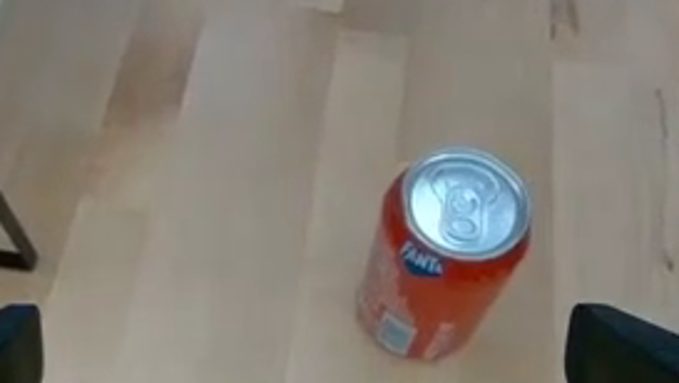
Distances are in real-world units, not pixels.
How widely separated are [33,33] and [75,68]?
0.045 m

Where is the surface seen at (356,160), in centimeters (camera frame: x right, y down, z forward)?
(0.9, -1.9, 50.4)

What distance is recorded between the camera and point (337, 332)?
1.472 ft

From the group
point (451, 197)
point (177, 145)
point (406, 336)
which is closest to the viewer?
point (451, 197)

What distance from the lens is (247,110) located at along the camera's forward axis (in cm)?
51.6

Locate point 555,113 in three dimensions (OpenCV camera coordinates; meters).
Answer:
(0.134, -0.050, 0.535)

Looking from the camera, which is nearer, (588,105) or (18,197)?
(18,197)

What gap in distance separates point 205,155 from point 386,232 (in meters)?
0.175

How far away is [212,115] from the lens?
51.3 centimetres

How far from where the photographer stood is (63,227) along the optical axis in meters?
0.464

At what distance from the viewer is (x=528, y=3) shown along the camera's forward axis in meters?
0.580

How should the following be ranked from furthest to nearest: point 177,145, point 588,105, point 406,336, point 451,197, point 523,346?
point 588,105 → point 177,145 → point 523,346 → point 406,336 → point 451,197

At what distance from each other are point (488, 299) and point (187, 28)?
28.9cm

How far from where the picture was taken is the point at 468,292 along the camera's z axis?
359mm

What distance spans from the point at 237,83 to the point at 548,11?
0.723 feet

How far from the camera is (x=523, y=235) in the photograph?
35.2 centimetres

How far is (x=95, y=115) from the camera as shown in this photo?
0.505 metres

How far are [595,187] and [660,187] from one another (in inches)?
1.52

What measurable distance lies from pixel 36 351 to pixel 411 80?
0.454m

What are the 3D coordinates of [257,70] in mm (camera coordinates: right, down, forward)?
(-56, -80, 532)

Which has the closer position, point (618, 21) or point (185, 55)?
point (185, 55)

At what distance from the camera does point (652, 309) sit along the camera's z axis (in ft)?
1.551
